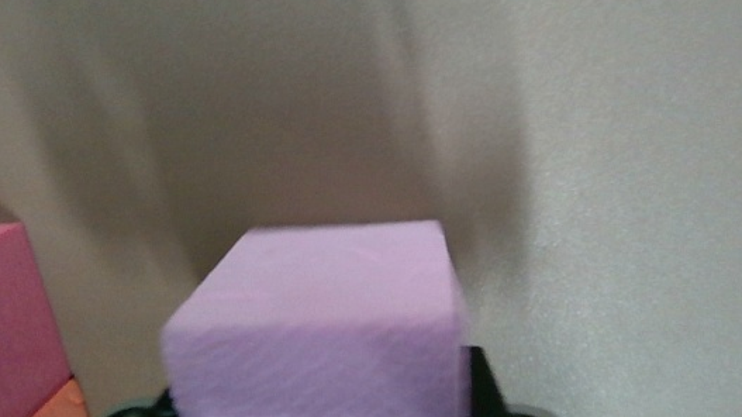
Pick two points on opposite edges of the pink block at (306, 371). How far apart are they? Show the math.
Real span ≈ 6.2 cm
Edges: (171, 378), (465, 364)
Span in the image = √((465 - 171)² + (378 - 364)²) = 294 px
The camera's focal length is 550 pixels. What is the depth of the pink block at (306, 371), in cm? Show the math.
Distance = focal length × real span / span in the image = 550 × 6.2 / 294 = 11.6 cm
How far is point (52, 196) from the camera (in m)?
0.173
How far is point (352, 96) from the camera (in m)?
0.155
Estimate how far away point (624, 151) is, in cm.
15.2
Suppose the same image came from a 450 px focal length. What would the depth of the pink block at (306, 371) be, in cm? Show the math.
Distance = focal length × real span / span in the image = 450 × 6.2 / 294 = 9.5 cm
